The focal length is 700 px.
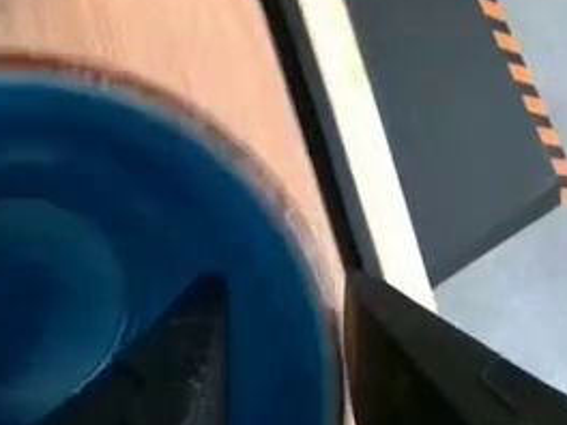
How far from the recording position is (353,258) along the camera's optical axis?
0.219m

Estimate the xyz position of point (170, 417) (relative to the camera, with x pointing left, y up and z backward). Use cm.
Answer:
(1.0, -1.9, -6.3)

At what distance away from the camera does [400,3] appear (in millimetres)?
1207

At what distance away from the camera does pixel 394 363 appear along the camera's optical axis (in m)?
0.083

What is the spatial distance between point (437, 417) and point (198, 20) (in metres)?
0.144

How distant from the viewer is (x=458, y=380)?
2.88 inches

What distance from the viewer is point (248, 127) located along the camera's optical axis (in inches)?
7.72

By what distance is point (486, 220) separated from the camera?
4.234 ft

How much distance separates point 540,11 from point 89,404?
4.628ft

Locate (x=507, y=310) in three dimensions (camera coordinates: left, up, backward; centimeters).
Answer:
(-40.8, -17.8, -132.7)

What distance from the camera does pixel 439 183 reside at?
4.101 ft

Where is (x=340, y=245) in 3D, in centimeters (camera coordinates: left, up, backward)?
(-1.6, -1.0, -21.3)

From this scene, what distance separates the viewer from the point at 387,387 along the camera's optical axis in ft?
0.283

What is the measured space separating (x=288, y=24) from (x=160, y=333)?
0.156m

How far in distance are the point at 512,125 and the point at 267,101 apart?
118.8cm

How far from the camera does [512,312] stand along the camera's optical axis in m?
1.331

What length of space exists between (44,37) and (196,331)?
0.122 metres
